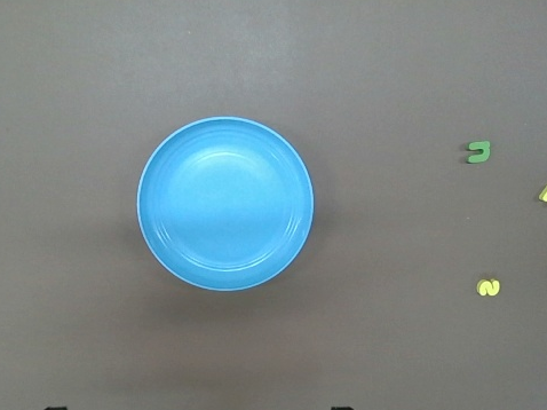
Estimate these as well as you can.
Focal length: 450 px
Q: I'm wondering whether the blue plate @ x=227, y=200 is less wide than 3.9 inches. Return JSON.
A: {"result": false}
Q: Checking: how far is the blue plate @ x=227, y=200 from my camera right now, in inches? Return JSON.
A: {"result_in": 20}
